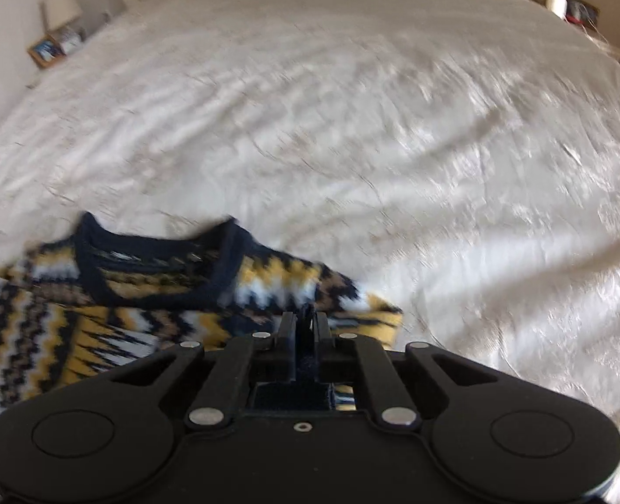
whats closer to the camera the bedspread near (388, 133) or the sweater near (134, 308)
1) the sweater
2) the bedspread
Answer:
1) the sweater
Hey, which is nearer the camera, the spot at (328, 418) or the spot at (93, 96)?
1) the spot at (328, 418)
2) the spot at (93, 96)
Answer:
1) the spot at (328, 418)
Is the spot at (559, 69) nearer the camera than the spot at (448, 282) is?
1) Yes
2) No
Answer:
2) No
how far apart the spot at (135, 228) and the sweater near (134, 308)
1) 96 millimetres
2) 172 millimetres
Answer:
1) 96 millimetres
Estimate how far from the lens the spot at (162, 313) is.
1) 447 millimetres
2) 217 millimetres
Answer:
2) 217 millimetres
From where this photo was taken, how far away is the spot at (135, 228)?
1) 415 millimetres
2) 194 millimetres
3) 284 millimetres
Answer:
3) 284 millimetres
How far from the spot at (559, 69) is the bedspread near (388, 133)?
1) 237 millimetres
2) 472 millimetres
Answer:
2) 472 millimetres
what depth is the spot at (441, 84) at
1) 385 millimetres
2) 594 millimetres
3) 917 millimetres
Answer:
1) 385 millimetres
